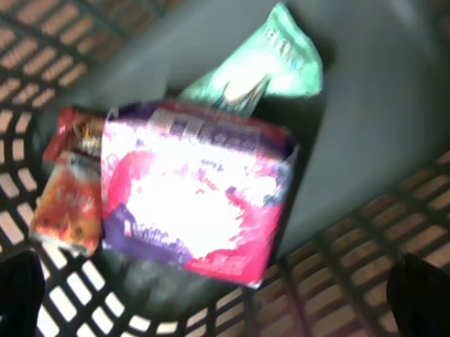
**How far ahead of the fingertips, in the direction they point, is the green packet? [mm]**
195

**Shift the hand to face the basket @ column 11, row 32: how much over and up or down? [mm]**
left by 120; up by 41

**In order to align with the green packet, should the arm translate left or right?**
right

**How far forward of the tool tip is the basket, along the tool axis? [mm]**
148

